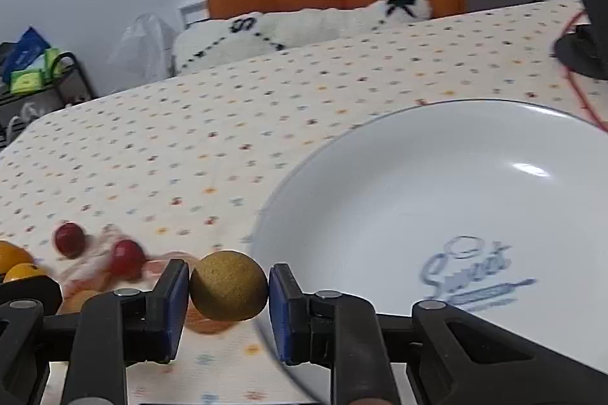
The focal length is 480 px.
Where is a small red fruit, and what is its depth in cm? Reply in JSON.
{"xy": [127, 256], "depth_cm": 28.8}
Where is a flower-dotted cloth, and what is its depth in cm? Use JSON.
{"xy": [180, 161], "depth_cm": 39.6}
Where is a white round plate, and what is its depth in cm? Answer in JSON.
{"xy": [512, 213], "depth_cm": 22.4}
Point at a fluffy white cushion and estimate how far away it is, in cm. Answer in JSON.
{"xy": [205, 45], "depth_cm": 82.1}
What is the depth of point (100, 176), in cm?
42.3
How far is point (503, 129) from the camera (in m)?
0.246
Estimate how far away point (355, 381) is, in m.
0.065
